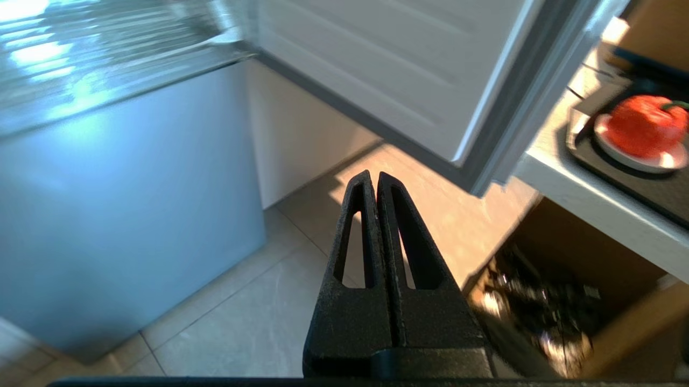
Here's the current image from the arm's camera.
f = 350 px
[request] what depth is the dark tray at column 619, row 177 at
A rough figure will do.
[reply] 41 centimetres
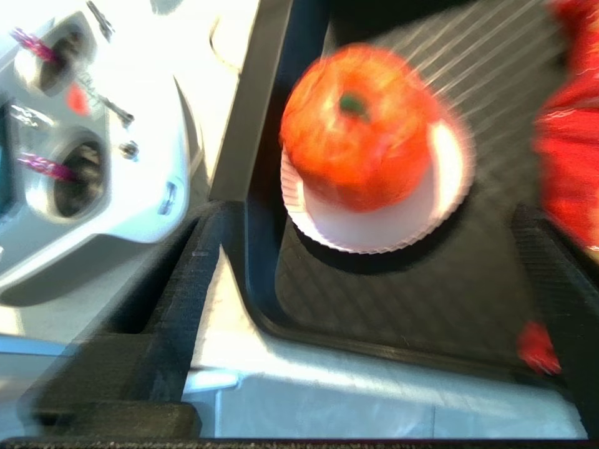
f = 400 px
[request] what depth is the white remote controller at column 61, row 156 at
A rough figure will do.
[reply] 26 centimetres
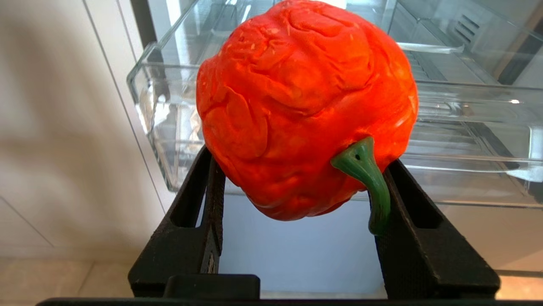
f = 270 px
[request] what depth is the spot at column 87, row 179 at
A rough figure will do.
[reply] 70 centimetres
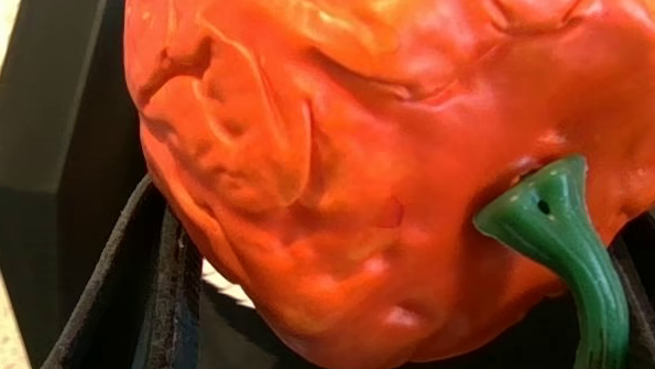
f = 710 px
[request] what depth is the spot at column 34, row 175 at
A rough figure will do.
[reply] 18 centimetres
